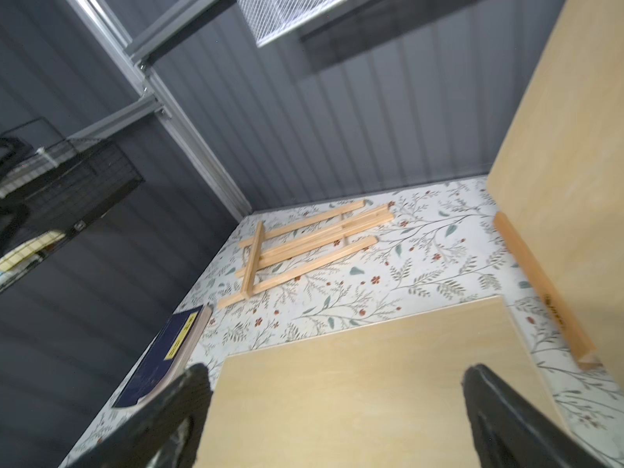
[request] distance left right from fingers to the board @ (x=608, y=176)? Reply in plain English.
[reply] Measured left/right from the fingertips, the board @ (x=608, y=176) sits 23.7 cm to the right.
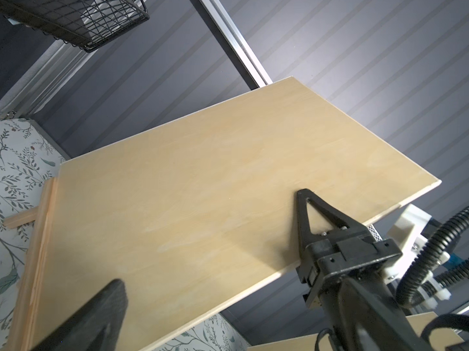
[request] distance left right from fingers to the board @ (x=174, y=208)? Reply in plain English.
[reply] Measured left/right from the fingertips, the board @ (x=174, y=208) sits 6.7 cm to the left.
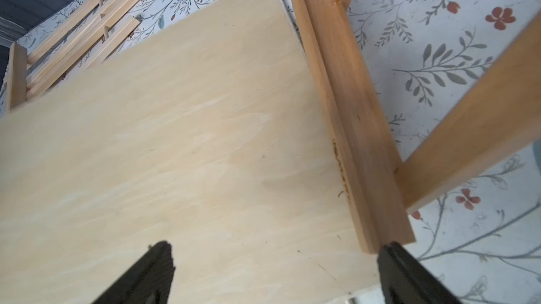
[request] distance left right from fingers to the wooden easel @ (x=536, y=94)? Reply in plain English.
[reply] Measured left/right from the fingertips, the wooden easel @ (x=536, y=94) sits 5.5 cm to the right.
